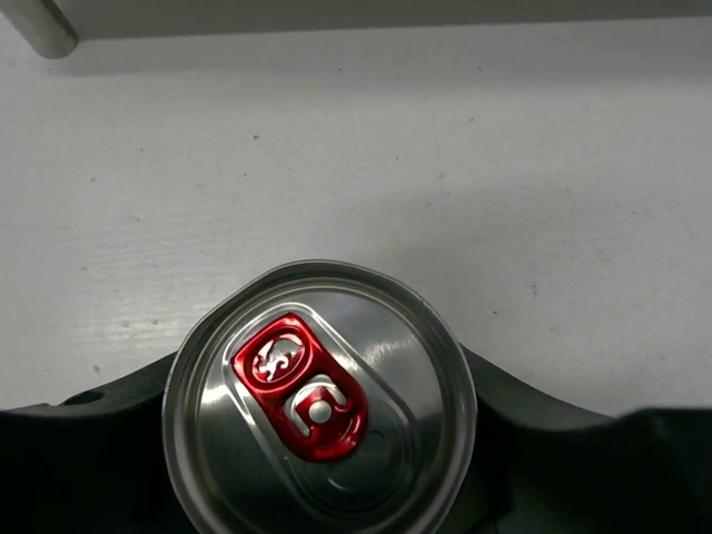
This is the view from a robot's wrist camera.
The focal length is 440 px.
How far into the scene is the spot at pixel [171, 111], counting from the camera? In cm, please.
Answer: 23.9 cm or so.
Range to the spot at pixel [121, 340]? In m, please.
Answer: The depth is 0.209 m.
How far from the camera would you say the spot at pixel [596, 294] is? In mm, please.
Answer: Roughly 230 mm.
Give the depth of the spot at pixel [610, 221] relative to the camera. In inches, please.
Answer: 9.5 in from the camera.
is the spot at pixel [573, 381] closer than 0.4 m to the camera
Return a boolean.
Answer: True
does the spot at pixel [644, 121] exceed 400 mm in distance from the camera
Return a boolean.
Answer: False
